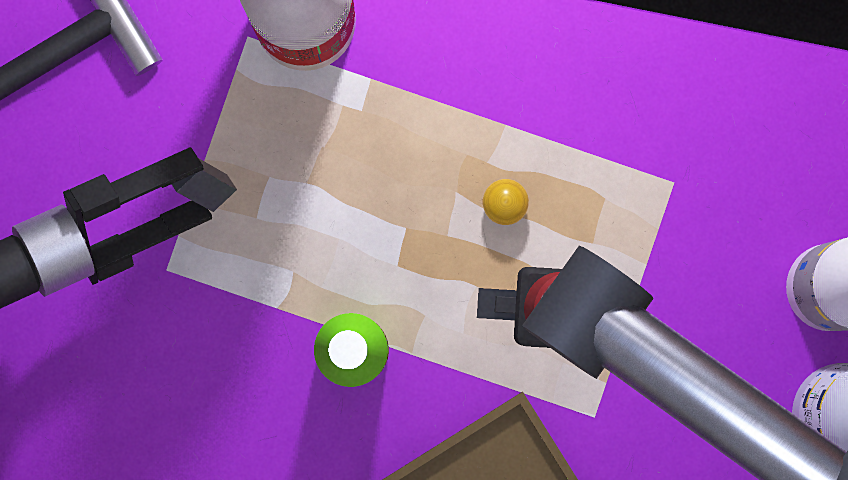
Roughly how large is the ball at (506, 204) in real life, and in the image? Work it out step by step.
True span ≈ 3.8 cm
Edge pixels: (506, 179), (506, 224)
Span in pixels = 224 - 179 = 45 px
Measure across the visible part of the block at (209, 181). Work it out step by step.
True span ≈ 3.6 cm
Edge pixels: (191, 199), (221, 171)
Span in pixels = √((221 - 191)² + (199 - 171)²) = 41 px
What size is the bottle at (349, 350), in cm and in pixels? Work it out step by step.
True span ≈ 6.0 cm
Edge pixels: (314, 350), (388, 350)
Span in pixels = 388 - 314 = 74 px
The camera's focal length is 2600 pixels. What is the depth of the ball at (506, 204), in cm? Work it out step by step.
Distance = focal length × true span / span in pixels = 2600 × 3.8 / 45 = 219.6 cm
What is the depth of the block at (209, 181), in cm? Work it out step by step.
Distance = focal length × true span / span in pixels = 2600 × 3.6 / 41 = 228.3 cm
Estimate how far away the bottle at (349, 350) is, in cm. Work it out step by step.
Distance = focal length × true span / span in pixels = 2600 × 6.0 / 74 = 210.8 cm
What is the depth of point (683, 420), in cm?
170.3
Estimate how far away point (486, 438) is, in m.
2.247
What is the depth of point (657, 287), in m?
2.257
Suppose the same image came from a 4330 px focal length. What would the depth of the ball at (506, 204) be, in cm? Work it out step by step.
Distance = focal length × true span / span in pixels = 4330 × 3.8 / 45 = 365.6 cm
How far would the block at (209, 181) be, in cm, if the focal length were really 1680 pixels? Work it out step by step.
Distance = focal length × true span / span in pixels = 1680 × 3.6 / 41 = 147.5 cm
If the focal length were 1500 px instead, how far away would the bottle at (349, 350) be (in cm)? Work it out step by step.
Distance = focal length × true span / span in pixels = 1500 × 6.0 / 74 = 121.6 cm
